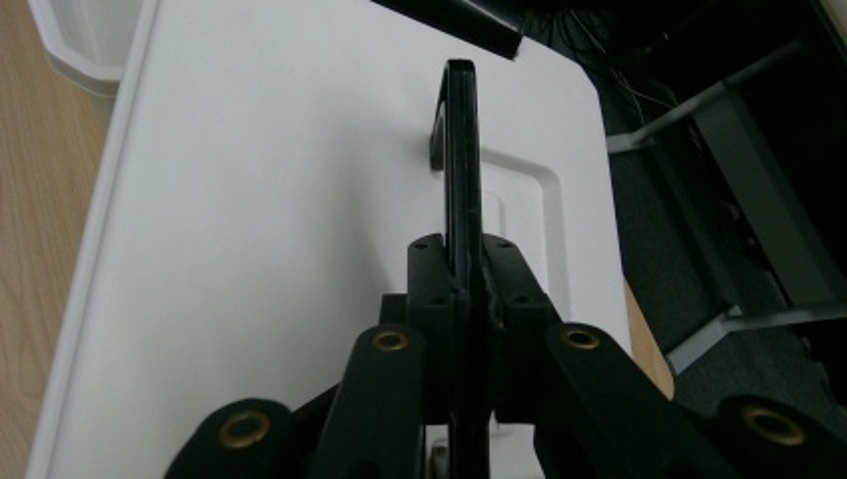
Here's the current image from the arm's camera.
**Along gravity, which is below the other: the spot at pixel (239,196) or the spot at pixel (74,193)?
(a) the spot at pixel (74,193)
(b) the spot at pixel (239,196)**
a

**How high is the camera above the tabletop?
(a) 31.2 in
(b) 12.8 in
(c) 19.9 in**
b

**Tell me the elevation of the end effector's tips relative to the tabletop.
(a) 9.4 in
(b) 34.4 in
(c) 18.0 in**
a

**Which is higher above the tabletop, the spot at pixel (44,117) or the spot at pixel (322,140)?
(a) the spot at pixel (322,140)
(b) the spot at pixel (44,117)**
a

